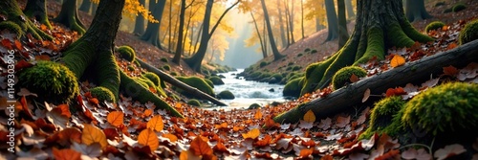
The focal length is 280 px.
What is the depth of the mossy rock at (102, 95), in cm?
371.3
